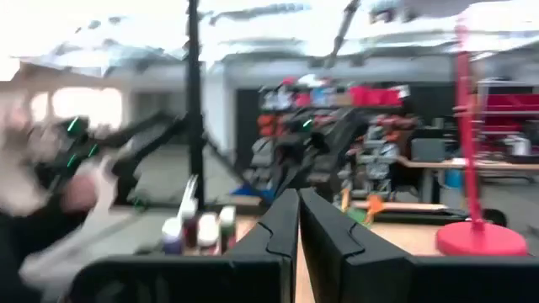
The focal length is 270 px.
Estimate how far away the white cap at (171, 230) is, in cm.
44.2
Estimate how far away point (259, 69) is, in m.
4.33
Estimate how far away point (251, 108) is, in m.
3.90
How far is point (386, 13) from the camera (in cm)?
381.3
